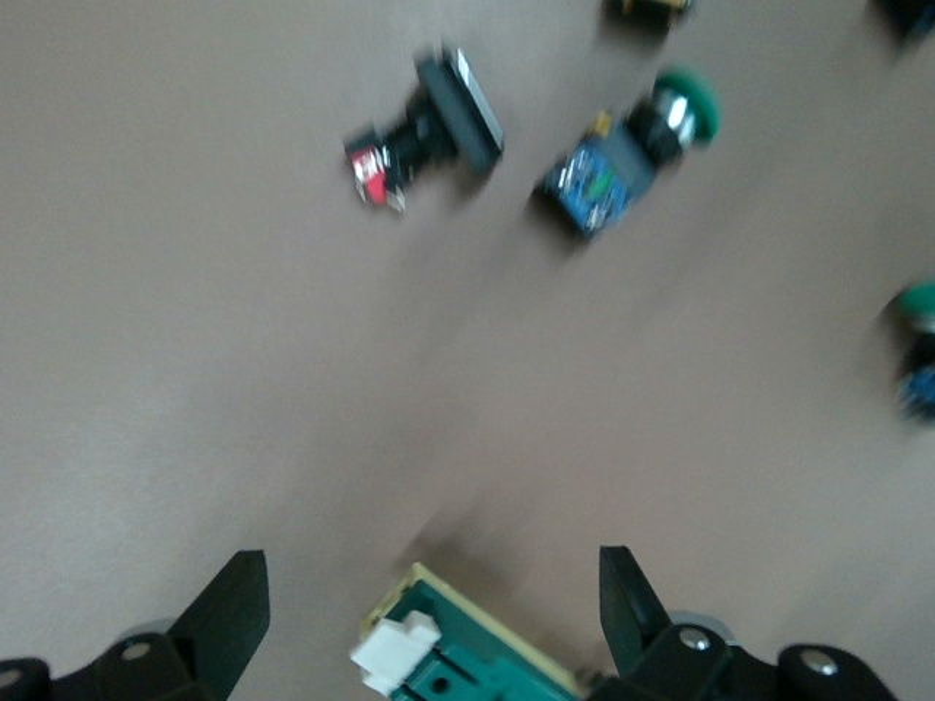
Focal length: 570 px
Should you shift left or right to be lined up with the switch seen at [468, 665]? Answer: right
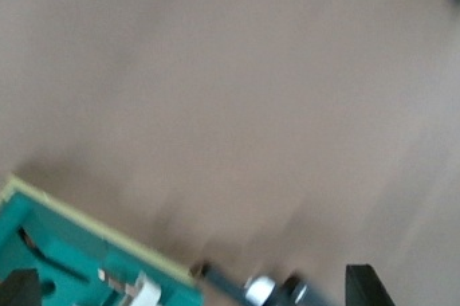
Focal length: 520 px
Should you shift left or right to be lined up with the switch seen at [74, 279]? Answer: left
